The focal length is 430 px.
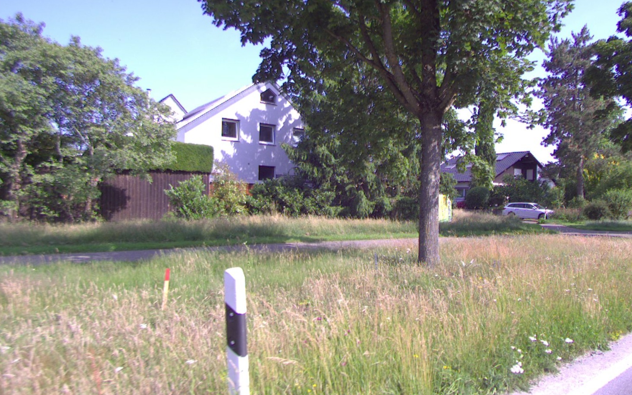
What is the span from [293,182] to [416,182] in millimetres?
6756

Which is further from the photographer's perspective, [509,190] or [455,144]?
[509,190]

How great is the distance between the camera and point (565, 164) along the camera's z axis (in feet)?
121

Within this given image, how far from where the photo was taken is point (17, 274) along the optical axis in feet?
21.2

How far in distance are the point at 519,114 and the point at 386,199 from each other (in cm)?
1427

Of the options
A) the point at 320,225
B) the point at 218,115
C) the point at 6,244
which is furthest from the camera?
the point at 218,115

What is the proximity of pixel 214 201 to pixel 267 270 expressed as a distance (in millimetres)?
12352

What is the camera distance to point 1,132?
643 inches

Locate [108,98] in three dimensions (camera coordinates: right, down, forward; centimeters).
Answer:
(-842, -386, 1801)

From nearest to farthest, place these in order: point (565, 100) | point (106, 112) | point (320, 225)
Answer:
point (320, 225) < point (106, 112) < point (565, 100)

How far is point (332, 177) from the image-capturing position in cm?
2254

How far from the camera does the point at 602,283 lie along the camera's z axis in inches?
257

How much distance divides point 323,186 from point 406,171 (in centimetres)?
1130

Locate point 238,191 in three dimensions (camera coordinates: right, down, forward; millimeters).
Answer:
(-3530, -267, 19891)

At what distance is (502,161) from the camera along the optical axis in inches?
2064

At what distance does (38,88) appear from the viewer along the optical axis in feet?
47.5

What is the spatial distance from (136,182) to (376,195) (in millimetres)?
11714

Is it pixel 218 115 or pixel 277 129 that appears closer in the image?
pixel 218 115

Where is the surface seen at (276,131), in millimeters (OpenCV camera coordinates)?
(-2628, -4308, 29495)

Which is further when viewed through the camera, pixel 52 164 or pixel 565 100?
pixel 565 100

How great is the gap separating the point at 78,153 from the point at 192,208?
180 inches

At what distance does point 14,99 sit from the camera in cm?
1402

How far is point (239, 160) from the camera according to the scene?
91.8 ft
